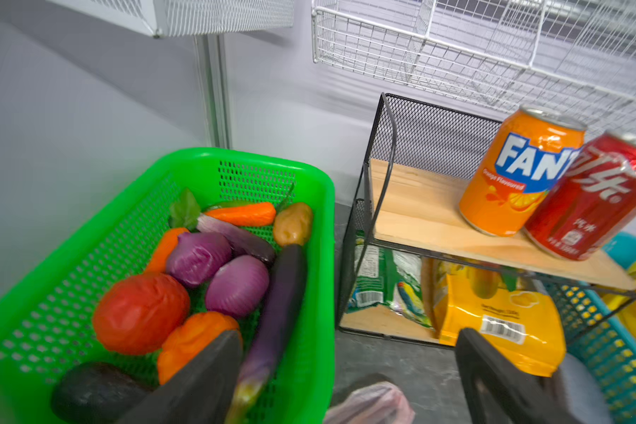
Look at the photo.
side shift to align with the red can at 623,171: 236 millimetres right
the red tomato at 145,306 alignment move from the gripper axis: 185 millimetres left, 90 millimetres down
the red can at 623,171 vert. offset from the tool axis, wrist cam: 25 millimetres up
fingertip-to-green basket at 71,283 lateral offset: 253 millimetres left
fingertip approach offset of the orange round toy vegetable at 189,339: 87 millimetres
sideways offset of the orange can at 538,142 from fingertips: 165 millimetres right
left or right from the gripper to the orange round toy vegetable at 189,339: Left
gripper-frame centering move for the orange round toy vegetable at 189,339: 141 millimetres left, 113 millimetres down
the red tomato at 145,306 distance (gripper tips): 230 millimetres
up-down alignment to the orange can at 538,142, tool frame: 45 millimetres up
